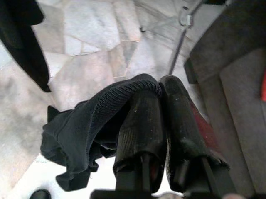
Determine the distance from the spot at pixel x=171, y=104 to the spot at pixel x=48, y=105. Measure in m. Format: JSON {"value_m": 0.70}
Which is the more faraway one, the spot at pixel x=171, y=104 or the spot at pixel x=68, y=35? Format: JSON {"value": "spot at pixel x=68, y=35"}
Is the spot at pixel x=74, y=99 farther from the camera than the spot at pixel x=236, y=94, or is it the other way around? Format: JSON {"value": "spot at pixel x=74, y=99"}
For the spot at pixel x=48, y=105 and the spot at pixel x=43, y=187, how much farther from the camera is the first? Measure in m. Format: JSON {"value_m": 0.09}
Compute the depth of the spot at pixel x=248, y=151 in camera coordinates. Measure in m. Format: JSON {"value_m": 0.58}
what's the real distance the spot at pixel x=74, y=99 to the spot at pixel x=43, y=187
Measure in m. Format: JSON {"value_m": 0.34}
